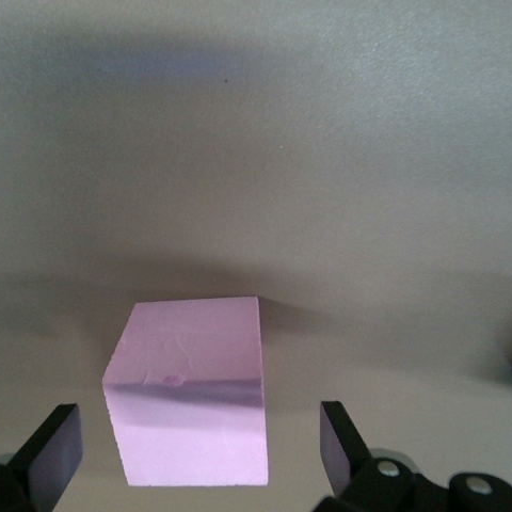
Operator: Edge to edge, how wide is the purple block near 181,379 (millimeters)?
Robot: 57 millimetres
